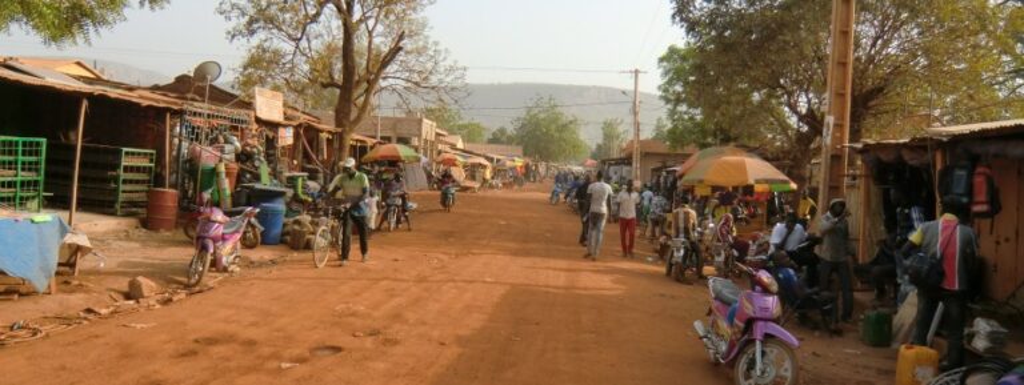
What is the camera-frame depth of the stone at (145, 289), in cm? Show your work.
Edges: (127, 288), (160, 288)
Physical size across the view: about 36.6 cm
Size in the image = 160 - 127 = 33 px
Focal length: about 760 px
Distance from the camera = focal length * physical size / size in the image = 760 * 36.6 / 33 = 842.9 cm
